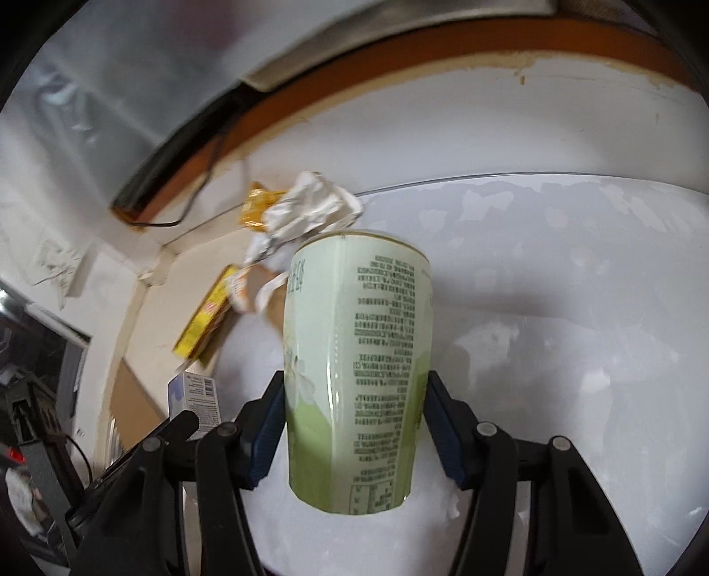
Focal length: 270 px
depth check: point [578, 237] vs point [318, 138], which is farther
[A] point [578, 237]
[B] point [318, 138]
B
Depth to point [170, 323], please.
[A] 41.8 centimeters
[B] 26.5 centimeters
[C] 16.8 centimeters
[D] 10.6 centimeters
A
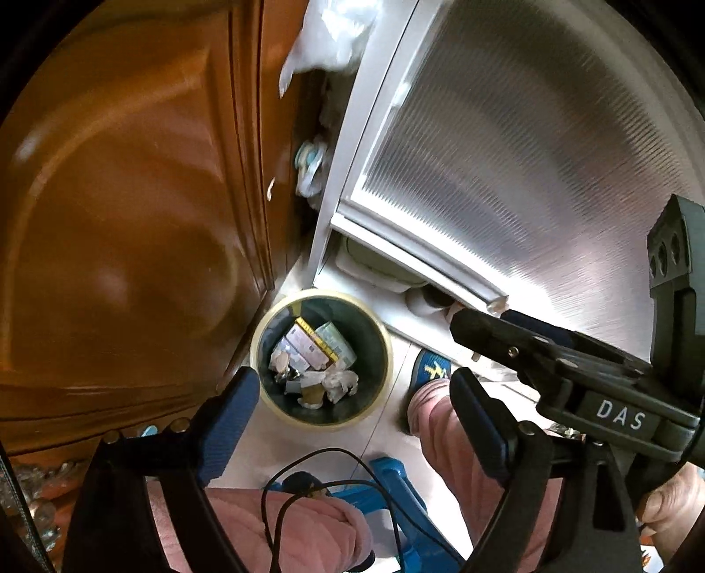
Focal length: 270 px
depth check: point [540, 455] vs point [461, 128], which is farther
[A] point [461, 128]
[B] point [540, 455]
A
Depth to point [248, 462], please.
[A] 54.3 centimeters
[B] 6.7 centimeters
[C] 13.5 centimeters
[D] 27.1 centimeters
A
